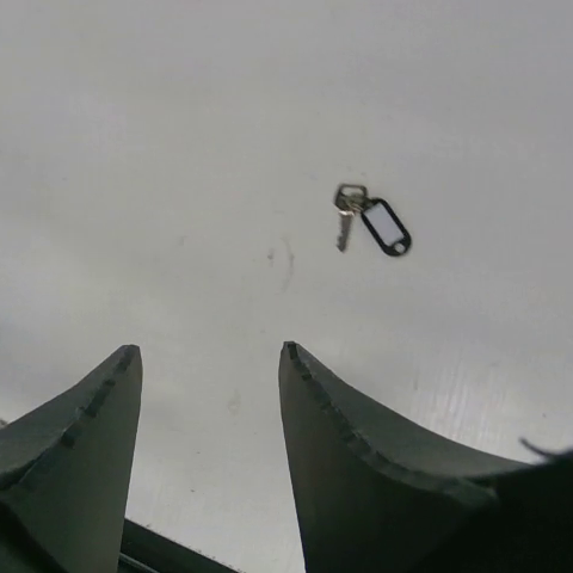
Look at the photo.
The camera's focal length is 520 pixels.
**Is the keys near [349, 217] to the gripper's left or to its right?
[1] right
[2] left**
[1] right

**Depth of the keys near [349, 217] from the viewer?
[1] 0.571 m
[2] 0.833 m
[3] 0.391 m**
[3] 0.391 m

